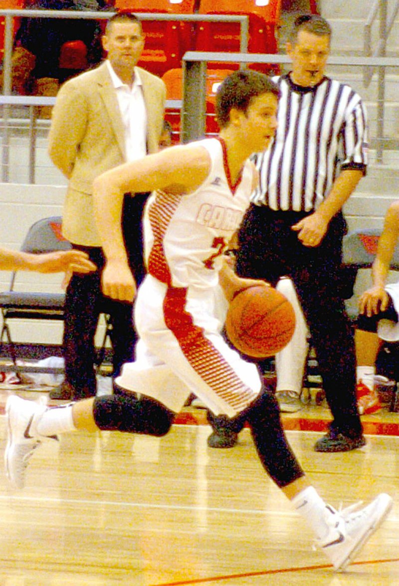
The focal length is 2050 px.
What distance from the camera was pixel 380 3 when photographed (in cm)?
1638

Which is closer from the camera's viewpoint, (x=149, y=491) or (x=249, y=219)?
(x=149, y=491)

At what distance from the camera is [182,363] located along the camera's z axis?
673 cm

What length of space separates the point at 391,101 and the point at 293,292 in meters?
2.03

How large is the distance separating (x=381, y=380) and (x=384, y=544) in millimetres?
6343

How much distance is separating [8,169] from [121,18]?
4833mm

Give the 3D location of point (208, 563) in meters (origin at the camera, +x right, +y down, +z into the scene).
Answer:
(0.03, 0.84, 6.40)

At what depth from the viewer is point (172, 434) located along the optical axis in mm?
10522

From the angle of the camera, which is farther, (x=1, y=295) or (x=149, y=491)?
(x=1, y=295)

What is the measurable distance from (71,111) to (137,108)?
417 millimetres

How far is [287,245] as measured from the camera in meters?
9.76

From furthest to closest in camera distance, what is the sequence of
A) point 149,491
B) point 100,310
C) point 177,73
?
point 177,73 > point 100,310 > point 149,491

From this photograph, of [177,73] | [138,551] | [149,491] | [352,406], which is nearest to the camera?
[138,551]

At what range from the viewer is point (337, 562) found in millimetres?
6369

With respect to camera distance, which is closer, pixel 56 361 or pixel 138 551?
pixel 138 551

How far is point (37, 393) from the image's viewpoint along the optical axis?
40.1 feet

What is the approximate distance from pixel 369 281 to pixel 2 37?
528 centimetres

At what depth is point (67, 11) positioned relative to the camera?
15.4m

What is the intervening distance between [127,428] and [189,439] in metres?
3.17

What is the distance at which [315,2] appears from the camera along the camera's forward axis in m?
18.4

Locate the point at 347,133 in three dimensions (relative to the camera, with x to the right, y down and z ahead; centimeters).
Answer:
(71, -77, 987)

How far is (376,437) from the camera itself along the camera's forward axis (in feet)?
34.8

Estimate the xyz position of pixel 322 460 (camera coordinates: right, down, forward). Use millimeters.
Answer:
(568, 776, 9474)
